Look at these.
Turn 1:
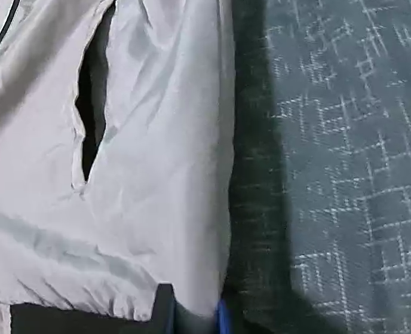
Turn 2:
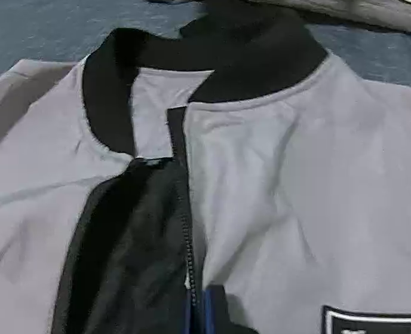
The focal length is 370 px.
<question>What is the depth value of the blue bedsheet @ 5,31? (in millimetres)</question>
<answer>423 millimetres</answer>
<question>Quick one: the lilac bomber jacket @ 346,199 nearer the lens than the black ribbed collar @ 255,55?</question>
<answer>yep</answer>
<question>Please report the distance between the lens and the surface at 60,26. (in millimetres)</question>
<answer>389 millimetres</answer>
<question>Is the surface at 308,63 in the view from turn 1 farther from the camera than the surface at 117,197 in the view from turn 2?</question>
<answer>nope</answer>
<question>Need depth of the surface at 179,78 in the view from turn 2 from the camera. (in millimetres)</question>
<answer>266 millimetres</answer>
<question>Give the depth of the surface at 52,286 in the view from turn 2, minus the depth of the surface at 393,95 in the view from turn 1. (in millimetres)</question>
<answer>40 millimetres</answer>
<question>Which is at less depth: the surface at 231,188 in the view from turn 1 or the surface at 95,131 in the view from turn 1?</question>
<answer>the surface at 231,188 in the view from turn 1</answer>
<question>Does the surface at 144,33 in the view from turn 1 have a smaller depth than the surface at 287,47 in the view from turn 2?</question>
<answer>yep</answer>
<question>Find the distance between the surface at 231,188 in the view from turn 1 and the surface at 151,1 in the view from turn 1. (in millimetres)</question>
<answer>117 millimetres</answer>
